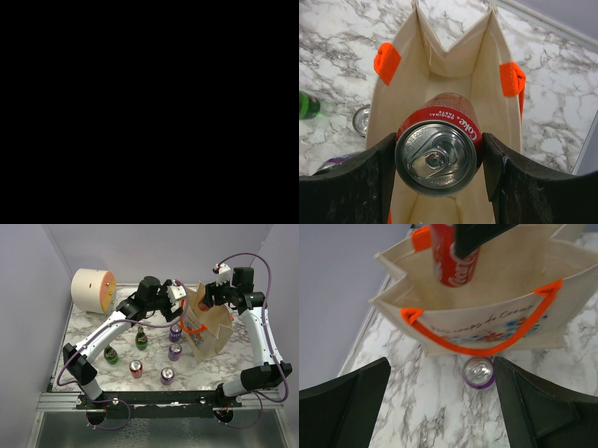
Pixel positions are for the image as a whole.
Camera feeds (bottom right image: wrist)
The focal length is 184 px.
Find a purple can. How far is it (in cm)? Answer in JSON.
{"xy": [478, 372], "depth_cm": 33.9}
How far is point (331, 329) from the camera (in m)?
0.52
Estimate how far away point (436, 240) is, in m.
0.21
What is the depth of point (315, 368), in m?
0.51
